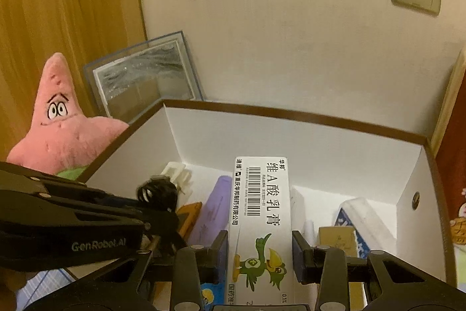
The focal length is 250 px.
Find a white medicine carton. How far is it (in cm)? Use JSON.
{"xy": [260, 277], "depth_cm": 11.8}
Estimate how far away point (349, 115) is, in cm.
45.5
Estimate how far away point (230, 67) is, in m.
0.480
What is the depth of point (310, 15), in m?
0.356
